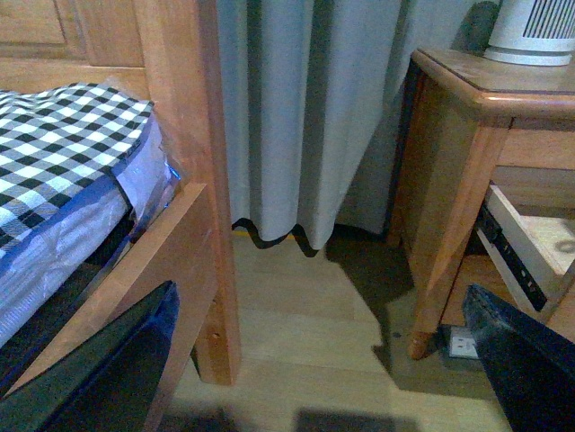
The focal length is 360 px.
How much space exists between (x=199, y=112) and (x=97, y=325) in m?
0.227

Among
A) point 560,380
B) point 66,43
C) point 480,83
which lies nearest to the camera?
point 560,380

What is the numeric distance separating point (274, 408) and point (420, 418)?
0.801 feet

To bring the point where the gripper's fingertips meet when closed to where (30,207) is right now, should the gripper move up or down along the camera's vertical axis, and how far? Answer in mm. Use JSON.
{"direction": "up", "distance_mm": 30}

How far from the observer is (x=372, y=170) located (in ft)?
2.954

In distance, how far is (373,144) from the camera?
86.6 centimetres

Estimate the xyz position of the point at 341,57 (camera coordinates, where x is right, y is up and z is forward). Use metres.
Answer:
(0.105, 0.316, 0.689)

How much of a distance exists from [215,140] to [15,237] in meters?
0.238

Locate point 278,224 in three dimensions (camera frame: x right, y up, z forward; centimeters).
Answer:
(-2.3, -0.9, 91.3)

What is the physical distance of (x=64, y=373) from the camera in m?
0.066

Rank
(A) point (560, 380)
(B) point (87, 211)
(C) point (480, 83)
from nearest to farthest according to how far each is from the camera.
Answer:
1. (A) point (560, 380)
2. (B) point (87, 211)
3. (C) point (480, 83)

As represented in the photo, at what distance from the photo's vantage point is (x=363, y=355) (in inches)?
27.12

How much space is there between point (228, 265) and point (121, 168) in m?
0.246

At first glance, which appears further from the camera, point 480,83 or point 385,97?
point 385,97

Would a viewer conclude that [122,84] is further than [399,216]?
No

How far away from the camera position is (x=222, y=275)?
1.604 ft

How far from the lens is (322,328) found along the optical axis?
74.7cm

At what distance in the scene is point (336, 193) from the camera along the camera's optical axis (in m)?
0.879

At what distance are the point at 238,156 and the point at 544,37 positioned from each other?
0.602 meters

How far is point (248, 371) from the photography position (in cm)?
66.0

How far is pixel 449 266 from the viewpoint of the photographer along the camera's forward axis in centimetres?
54.4

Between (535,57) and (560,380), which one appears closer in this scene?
(560,380)

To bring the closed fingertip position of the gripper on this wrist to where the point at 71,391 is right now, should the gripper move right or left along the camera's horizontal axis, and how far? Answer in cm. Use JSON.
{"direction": "left", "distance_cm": 4.7}

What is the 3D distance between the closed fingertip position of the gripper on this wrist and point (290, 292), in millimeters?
743

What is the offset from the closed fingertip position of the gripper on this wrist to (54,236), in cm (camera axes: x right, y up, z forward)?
(-16.2, 1.1, 13.2)

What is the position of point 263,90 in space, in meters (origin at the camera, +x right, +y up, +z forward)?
(-0.048, 0.266, 0.731)

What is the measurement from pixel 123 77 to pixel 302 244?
27.53 inches
